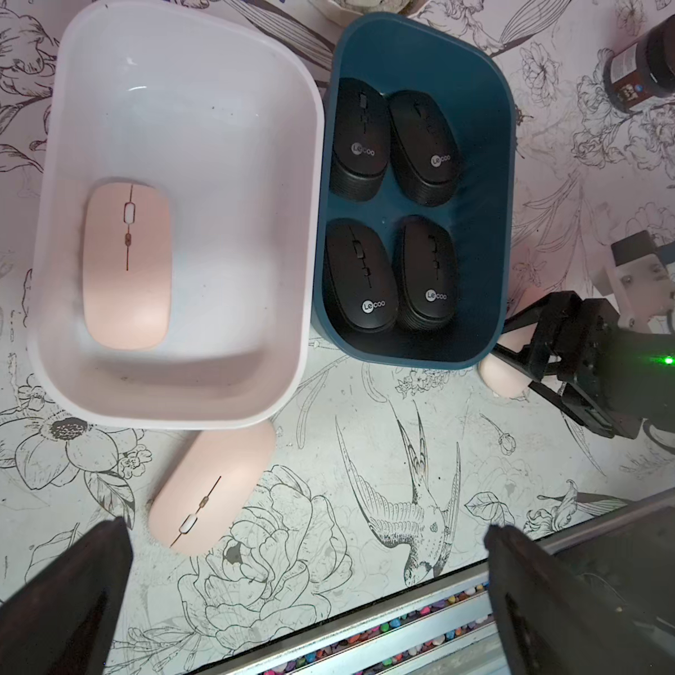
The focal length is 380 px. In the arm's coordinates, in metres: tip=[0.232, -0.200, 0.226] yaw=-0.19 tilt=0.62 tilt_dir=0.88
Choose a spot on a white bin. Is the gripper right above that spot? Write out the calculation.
White bin: pixel (196, 134)
Going straight down, the gripper lands at: (222, 418)
Gap right in the image ≈ -0.022 m
Gap up in the image ≈ 0.212 m
Image right, in the arm's axes = (cos(yaw), sin(yaw)) = (cos(-0.19), sin(-0.19)) = (0.982, -0.189)
Image up, in the arm's axes = (-sin(yaw), cos(yaw)) = (0.189, 0.982)
Move = gap right × image right + gap up × image up = -0.022 × (0.982, -0.189) + 0.212 × (0.189, 0.982) = (0.018, 0.212) m
Target = tip + move = (0.232, -0.200) + (0.018, 0.212) = (0.250, 0.012) m
Length of the move = √(0.018² + 0.212²) = 0.213 m
Lined up (within 0.02 m)? 0.213 ≥ 0.02, so no
